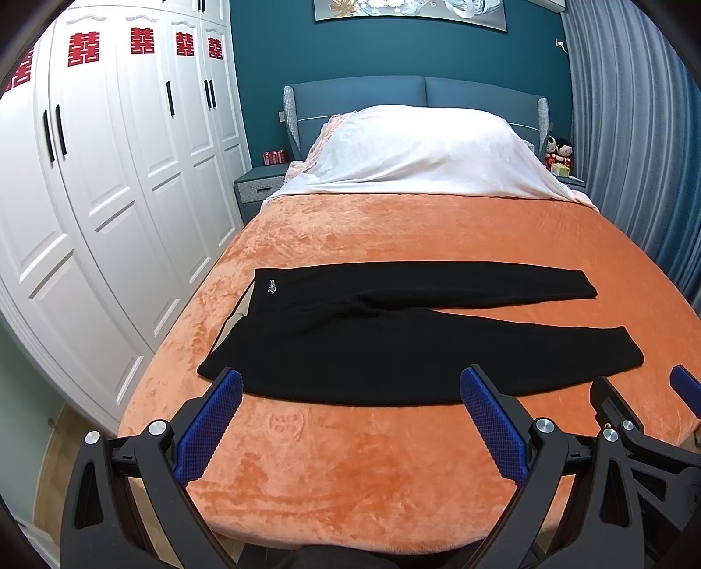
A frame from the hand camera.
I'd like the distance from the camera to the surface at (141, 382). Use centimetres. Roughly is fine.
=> 41 cm
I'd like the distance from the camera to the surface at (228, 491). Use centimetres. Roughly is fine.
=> 27 cm
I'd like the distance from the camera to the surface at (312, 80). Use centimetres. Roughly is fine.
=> 146 cm
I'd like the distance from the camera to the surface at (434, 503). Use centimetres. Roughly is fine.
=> 25 cm
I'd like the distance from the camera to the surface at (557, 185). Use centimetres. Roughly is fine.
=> 101 cm
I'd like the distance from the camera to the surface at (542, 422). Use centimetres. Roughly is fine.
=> 7 cm
